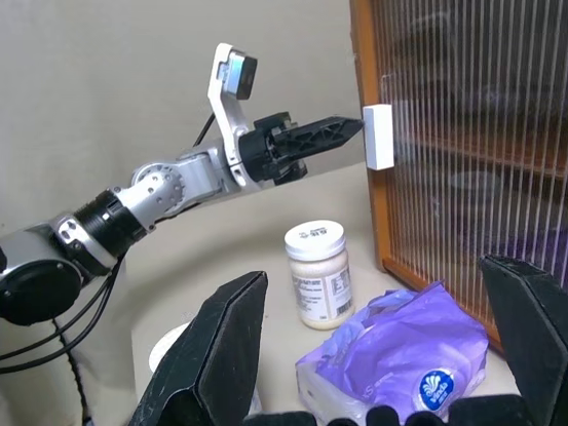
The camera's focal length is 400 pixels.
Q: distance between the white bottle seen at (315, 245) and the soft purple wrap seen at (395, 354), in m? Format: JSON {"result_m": 0.126}
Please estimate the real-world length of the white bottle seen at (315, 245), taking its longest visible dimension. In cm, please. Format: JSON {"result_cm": 10.1}
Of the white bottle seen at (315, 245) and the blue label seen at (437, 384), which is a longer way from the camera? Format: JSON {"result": "white bottle"}
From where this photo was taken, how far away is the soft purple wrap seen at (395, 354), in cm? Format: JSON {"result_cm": 25.7}
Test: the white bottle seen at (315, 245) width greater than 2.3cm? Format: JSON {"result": true}
